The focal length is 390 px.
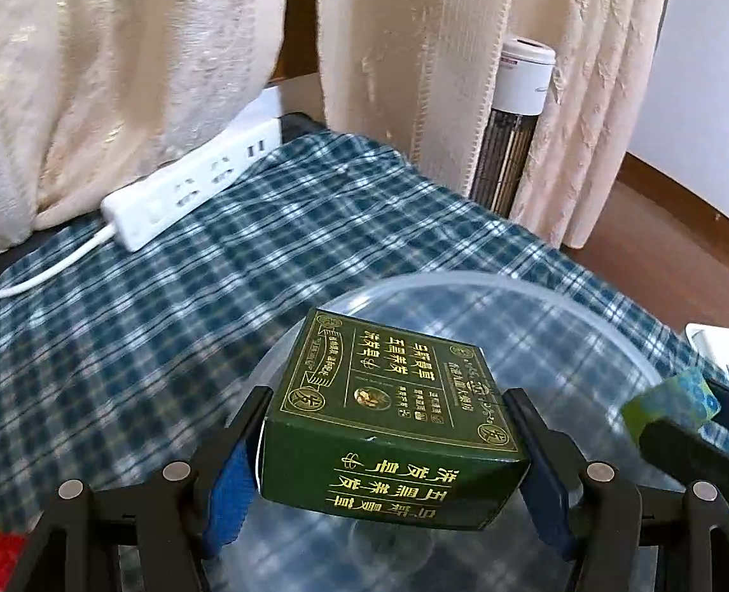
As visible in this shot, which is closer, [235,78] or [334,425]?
[334,425]

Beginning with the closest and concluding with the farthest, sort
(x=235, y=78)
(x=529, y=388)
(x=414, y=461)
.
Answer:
(x=414, y=461)
(x=529, y=388)
(x=235, y=78)

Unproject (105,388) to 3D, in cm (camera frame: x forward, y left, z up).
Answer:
(19.2, 15.5, -5.5)

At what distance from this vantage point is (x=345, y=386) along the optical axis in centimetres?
9.6

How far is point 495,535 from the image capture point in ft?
0.49

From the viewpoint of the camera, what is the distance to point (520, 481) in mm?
83

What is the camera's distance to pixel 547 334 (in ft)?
0.73

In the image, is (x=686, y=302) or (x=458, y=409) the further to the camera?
(x=686, y=302)

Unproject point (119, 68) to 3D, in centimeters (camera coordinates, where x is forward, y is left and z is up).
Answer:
(25.9, 22.6, 20.3)

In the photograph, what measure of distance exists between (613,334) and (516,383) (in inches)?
2.48

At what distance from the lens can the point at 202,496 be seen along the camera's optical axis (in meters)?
0.07

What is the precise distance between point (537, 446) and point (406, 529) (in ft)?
0.33

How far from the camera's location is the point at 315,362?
103 millimetres

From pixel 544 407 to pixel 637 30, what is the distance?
1.18 metres

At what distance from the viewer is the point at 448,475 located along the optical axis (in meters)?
0.08

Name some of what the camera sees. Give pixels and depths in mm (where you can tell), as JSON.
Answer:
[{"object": "clear round plastic tray", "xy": [555, 346]}, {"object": "white power strip", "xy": [194, 182], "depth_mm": 297}, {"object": "blue plaid cloth", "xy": [194, 265], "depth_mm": 262}]

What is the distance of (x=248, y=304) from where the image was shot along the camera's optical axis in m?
0.24

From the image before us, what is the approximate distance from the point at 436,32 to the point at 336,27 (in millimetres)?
111
